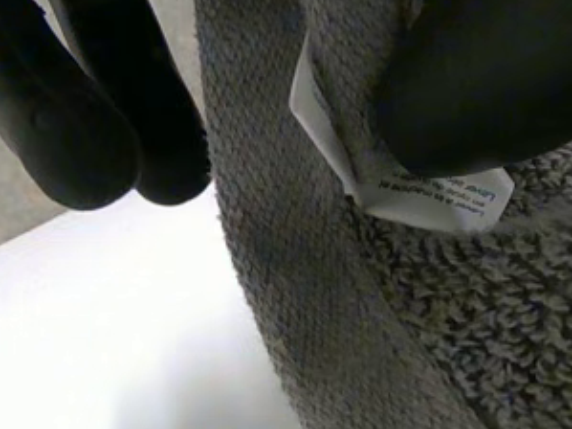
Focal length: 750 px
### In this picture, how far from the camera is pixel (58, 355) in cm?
Relative to the camera, pixel (58, 355) sits at a depth of 28.1 cm.

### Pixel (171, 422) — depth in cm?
Seen from the camera, pixel (171, 422) lies at a depth of 20.3 cm.

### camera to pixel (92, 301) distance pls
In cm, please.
From the lens, pixel (92, 301) is about 31.8 cm away.

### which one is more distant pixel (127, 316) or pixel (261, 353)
Comparing how far pixel (127, 316) and pixel (261, 353) are from the camera, the farther is pixel (127, 316).

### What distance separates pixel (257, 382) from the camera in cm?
Pixel (257, 382) lies at roughly 20.2 cm from the camera.

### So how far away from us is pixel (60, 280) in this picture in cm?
The distance between the lens and pixel (60, 280) is 37.1 cm.

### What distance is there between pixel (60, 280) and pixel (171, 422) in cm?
The distance separating pixel (60, 280) and pixel (171, 422) is roughly 18.7 cm.

